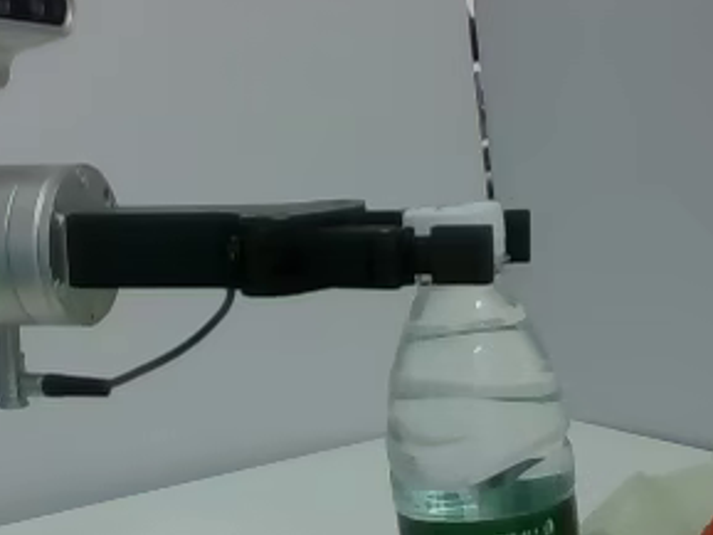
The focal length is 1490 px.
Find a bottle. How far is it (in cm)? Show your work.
Location: (479, 422)
Edges: (400, 527), (575, 510)
Span in pixels = √((575 − 400)² + (527 − 510)²) = 176 px
Actual span ≈ 5.6 cm
Distance = focal length × actual span ÷ span in pixels = 1490 × 5.6 ÷ 176 = 47.4 cm
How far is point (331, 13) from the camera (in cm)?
93.3
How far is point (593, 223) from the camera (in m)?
0.904
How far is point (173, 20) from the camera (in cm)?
89.6
